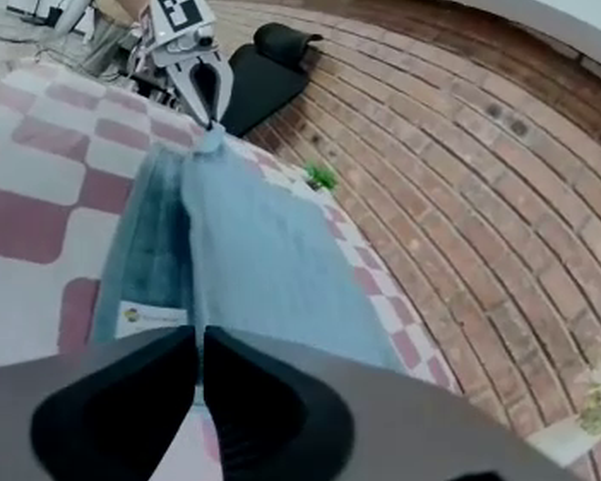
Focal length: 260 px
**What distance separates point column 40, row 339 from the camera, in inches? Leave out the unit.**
3.8

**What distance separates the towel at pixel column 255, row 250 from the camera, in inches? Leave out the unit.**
12.8

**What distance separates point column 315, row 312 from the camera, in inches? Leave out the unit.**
12.3

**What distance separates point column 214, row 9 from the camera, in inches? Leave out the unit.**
67.0

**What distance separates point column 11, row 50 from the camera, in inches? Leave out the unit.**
38.1

